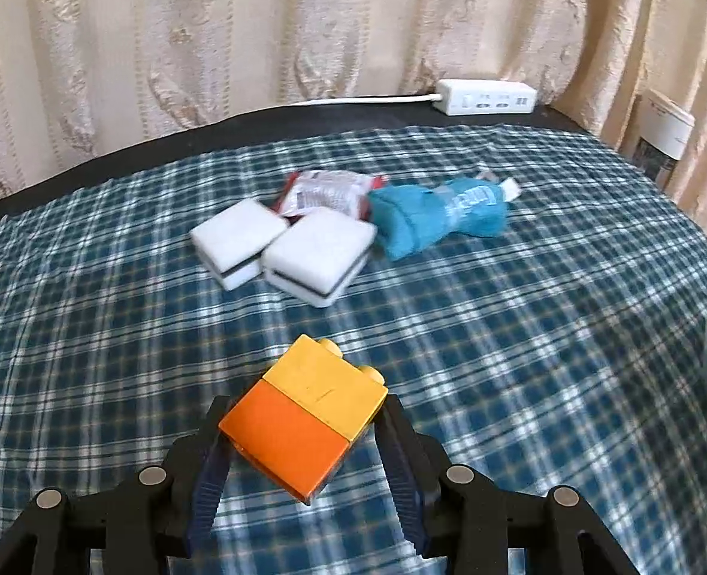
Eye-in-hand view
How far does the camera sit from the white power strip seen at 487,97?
~45.3 centimetres.

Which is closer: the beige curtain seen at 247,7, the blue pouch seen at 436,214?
The blue pouch.

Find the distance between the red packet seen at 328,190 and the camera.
~26.0 centimetres.

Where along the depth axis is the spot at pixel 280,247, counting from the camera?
~21.4 centimetres.

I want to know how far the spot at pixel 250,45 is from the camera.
~33.9 centimetres.

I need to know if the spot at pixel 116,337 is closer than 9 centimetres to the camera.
No.

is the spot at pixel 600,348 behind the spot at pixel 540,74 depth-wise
No.

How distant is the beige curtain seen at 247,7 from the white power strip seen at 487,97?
~33.6 centimetres.

